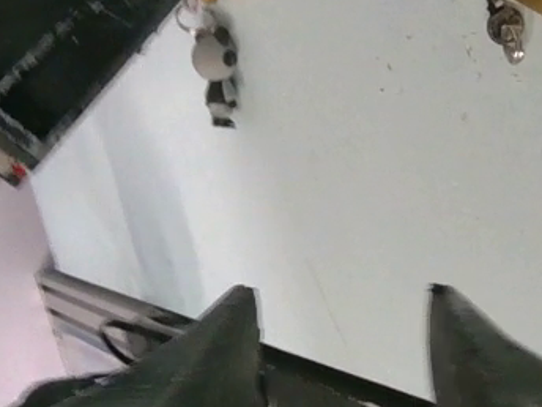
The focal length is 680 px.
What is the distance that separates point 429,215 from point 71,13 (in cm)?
18.0

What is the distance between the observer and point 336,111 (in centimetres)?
34.9

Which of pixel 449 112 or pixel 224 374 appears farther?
pixel 449 112

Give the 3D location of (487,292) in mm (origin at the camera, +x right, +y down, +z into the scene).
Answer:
(102, 42, 310)

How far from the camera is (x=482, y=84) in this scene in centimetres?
27.8

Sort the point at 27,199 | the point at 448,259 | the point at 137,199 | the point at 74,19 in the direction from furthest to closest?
the point at 27,199
the point at 137,199
the point at 448,259
the point at 74,19

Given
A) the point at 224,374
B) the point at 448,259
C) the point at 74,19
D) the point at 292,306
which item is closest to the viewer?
the point at 224,374

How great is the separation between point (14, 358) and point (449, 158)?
649 millimetres

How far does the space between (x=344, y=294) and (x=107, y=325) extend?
13.66 inches

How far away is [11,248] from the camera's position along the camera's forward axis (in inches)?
30.99

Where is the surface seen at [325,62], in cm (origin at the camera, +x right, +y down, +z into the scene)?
(2.8, -7.1, 34.5)

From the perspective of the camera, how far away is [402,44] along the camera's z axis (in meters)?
0.304

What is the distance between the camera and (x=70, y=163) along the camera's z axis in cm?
62.8

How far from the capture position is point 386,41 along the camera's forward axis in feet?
1.019

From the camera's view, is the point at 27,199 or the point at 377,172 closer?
the point at 377,172

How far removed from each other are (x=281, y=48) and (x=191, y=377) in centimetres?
29.4

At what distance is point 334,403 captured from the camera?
0.430m

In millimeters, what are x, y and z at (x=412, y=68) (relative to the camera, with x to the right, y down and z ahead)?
(64, -61, 303)

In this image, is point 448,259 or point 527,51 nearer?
point 527,51

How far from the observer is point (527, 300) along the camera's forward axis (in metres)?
0.294

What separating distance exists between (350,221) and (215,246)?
0.474 feet

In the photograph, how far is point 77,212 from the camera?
0.652 meters

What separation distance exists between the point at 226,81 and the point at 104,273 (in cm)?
31.4
